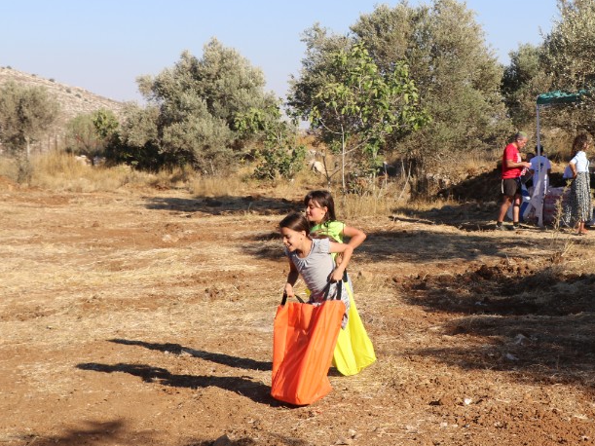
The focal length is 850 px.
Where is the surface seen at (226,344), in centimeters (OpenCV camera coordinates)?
(-63, 107, 759)

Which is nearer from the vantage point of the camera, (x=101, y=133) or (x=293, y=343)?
(x=293, y=343)

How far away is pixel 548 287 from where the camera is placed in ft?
31.1

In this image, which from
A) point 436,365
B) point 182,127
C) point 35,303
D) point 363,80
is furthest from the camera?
point 182,127

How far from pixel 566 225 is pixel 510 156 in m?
1.46

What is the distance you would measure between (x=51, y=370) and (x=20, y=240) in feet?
28.0

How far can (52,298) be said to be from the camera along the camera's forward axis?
33.1ft

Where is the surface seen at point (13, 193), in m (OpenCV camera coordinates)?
(-7.73, -0.81, 23.56)

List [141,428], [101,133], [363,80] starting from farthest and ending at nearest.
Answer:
[101,133] → [363,80] → [141,428]

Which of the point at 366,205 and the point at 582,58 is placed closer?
the point at 582,58

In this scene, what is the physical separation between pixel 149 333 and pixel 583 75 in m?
7.81

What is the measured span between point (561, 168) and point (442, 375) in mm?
14999

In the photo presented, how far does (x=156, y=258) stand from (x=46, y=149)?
21.0m

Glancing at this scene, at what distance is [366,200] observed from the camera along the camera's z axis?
57.6ft

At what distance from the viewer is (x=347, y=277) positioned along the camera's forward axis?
637cm

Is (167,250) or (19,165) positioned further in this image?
(19,165)

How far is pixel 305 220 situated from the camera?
5.85 metres

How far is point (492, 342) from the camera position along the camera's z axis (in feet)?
23.3

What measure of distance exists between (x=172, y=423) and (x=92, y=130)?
92.0 ft

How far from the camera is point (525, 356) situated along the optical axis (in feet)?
21.5

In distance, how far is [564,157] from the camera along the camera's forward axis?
22425 millimetres

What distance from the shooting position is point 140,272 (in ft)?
38.0

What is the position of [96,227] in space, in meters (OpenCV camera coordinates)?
(-3.90, 0.08, 16.77)
